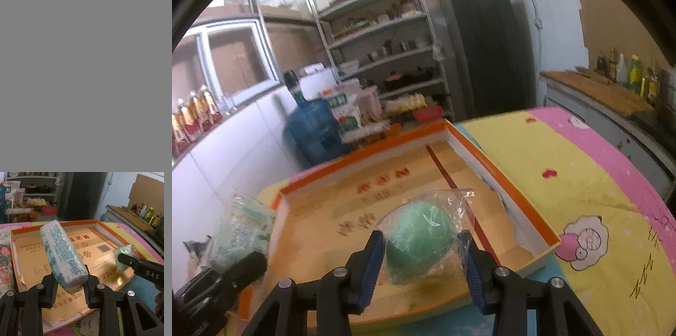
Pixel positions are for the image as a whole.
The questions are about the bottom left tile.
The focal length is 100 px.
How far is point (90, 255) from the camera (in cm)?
23.9
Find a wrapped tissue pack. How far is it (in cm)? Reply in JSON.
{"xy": [62, 253], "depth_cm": 9.1}
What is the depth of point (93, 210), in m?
2.127
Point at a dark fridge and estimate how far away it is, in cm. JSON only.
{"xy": [83, 185], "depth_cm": 164.5}
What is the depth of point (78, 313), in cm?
12.7
